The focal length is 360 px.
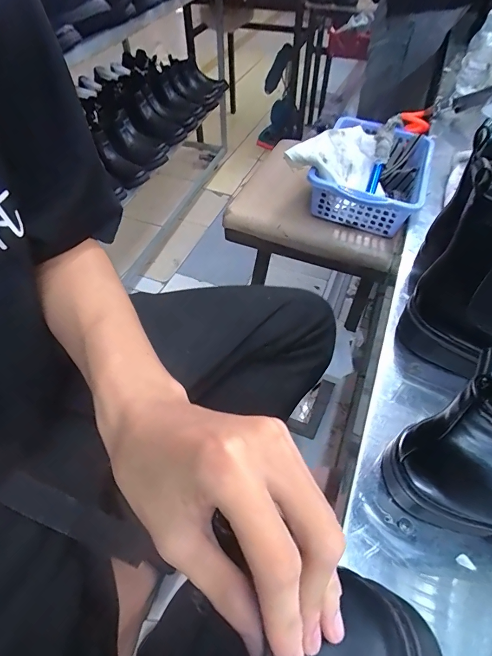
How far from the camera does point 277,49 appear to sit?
5.576ft

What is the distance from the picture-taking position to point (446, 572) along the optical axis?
262 mm

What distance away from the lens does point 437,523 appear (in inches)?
11.03

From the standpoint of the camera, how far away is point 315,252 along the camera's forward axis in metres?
0.568

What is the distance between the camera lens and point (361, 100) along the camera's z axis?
3.833 feet

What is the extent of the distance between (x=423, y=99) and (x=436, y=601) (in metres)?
1.169

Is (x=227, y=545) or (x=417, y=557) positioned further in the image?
(x=417, y=557)

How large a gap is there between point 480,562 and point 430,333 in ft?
0.604

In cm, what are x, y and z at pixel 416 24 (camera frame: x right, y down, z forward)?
(40.3, -71.8, 85.9)

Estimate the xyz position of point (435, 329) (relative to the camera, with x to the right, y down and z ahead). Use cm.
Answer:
(17.8, 0.1, 34.2)

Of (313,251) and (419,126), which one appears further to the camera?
(419,126)

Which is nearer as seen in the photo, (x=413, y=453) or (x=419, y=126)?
(x=413, y=453)

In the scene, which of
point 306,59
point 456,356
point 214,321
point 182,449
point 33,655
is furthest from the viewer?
point 306,59

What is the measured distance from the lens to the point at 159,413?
181 mm

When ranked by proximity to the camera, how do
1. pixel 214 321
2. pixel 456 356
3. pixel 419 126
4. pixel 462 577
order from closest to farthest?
pixel 462 577 < pixel 456 356 < pixel 214 321 < pixel 419 126

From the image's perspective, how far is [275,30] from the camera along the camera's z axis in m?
1.716

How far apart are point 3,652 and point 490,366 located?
0.331 meters

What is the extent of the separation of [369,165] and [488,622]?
1.832 feet

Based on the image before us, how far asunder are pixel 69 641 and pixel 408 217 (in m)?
0.566

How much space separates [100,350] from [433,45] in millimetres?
1209

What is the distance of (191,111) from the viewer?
1.337m

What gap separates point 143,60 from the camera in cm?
147.8

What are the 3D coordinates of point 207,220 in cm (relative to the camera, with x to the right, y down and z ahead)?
(-17.8, -49.2, 166.4)
